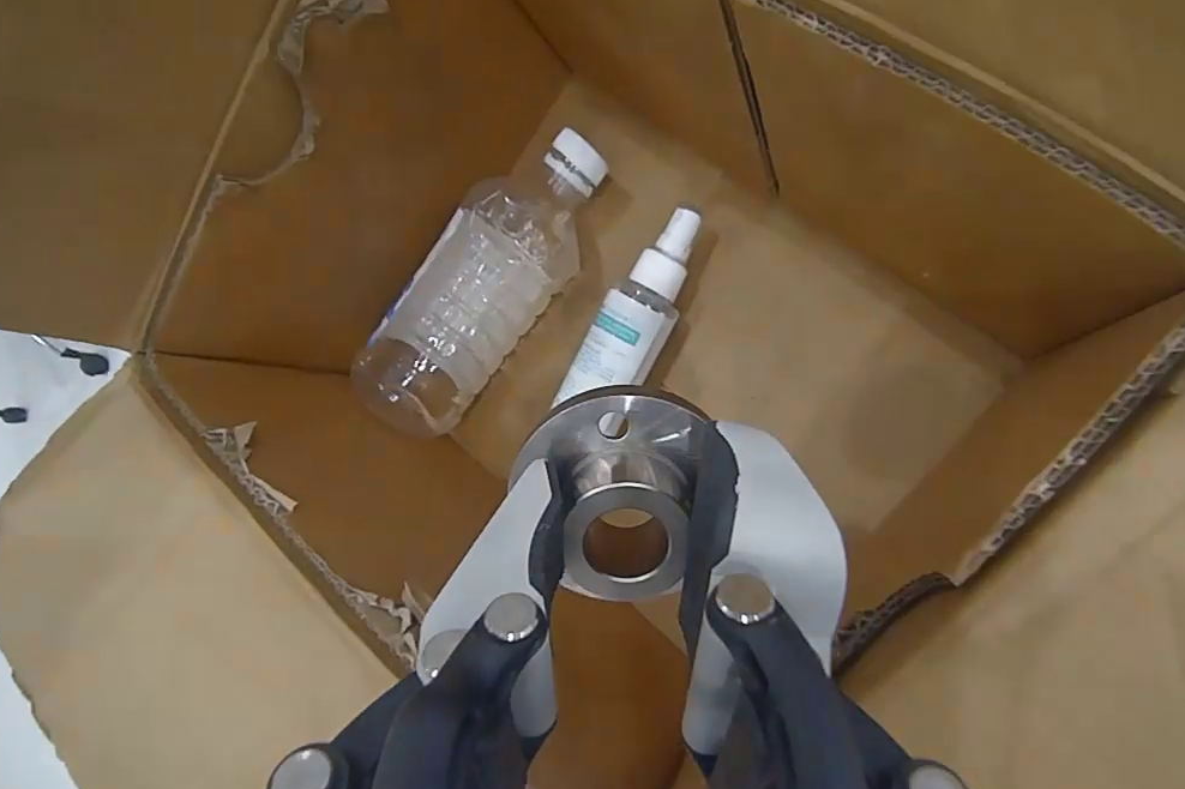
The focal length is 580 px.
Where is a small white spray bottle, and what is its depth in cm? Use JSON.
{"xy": [636, 318], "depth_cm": 29.5}
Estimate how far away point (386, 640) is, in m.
0.208
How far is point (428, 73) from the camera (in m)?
0.261
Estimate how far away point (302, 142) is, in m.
0.242
